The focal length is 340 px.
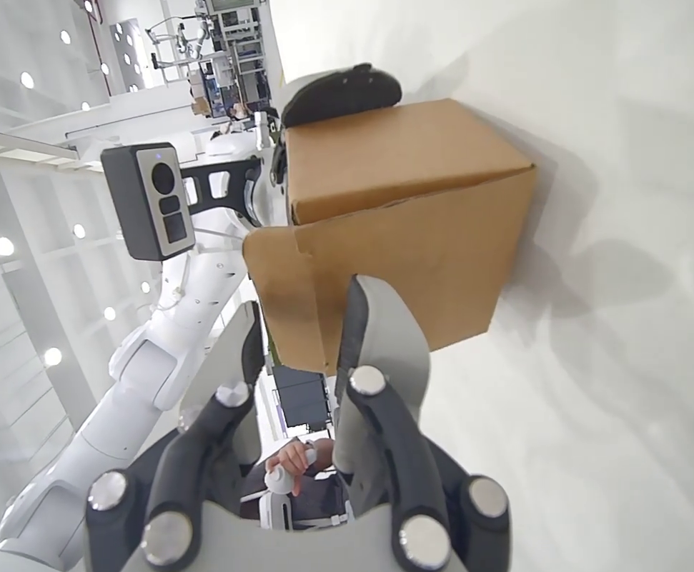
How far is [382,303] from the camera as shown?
103mm

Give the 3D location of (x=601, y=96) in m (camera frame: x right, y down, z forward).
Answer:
(0.068, -0.051, 0.095)

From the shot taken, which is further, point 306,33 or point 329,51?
point 306,33

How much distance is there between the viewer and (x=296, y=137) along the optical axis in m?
0.153

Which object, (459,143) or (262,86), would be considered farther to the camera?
(262,86)

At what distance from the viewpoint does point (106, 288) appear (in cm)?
527.2

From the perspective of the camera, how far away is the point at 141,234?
193mm

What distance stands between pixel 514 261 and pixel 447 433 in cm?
18.8

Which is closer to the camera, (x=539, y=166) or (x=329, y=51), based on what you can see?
(x=539, y=166)

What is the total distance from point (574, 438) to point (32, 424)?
215.96 inches

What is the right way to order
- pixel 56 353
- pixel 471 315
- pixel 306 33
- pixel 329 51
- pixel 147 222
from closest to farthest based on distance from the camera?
pixel 471 315, pixel 147 222, pixel 329 51, pixel 306 33, pixel 56 353

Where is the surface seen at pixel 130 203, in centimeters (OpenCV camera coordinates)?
(-12.9, -4.9, 18.7)

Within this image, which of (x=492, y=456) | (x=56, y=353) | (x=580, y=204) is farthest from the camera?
(x=56, y=353)

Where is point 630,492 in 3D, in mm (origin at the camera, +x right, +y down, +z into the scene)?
(98, 70, 115)

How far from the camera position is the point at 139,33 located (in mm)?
5278

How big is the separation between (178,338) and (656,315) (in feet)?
1.476

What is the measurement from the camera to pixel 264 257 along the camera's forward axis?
4.56 inches

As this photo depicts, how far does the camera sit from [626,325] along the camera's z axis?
10.5cm

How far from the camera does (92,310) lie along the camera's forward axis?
4.909 meters

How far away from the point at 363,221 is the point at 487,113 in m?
0.076

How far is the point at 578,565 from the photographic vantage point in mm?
149

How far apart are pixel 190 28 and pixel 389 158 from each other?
6.198 metres

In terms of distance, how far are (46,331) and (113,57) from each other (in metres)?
4.837
